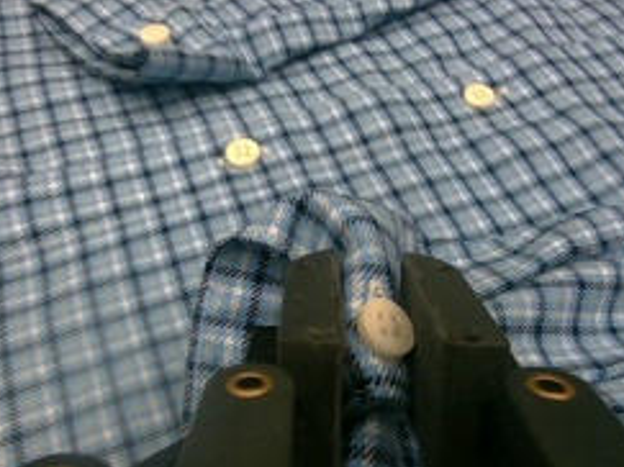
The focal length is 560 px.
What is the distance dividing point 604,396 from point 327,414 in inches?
2.62

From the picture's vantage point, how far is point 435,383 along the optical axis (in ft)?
0.240

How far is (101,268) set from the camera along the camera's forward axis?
0.145 metres

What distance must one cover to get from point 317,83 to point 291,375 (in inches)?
5.51

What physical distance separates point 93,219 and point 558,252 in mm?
121

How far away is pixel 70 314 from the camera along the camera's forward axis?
137mm

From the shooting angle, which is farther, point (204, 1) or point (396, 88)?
point (204, 1)

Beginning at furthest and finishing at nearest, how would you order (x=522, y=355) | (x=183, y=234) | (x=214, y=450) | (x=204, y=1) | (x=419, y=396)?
(x=204, y=1), (x=183, y=234), (x=522, y=355), (x=419, y=396), (x=214, y=450)

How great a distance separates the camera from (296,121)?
176 mm

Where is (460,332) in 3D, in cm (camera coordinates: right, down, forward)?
(2.0, 1.3, 7.3)

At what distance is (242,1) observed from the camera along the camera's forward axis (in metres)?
0.207

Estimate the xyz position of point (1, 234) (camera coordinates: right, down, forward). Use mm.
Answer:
(-81, 0, 146)

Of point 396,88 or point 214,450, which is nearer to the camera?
point 214,450

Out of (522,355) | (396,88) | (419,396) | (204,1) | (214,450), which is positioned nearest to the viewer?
(214,450)

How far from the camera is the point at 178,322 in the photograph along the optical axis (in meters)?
0.137

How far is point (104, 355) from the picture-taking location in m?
0.131

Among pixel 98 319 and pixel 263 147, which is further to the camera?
pixel 263 147

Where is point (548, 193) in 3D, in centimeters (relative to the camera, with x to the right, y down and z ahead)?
(6.9, -1.2, 16.3)

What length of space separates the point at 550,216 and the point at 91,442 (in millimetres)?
132

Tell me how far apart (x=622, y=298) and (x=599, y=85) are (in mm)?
91

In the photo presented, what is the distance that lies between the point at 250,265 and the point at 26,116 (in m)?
0.119

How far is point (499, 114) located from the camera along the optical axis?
18.2 centimetres

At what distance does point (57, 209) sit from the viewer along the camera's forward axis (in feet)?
0.500
